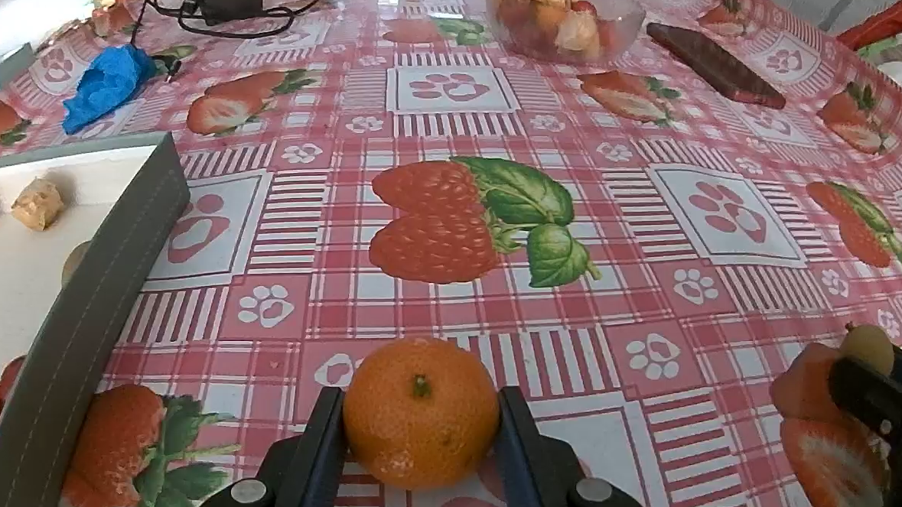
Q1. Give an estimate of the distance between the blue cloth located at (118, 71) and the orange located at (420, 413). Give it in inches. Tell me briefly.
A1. Straight line: 14.2 inches.

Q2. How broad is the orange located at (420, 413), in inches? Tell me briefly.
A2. 1.4 inches or so.

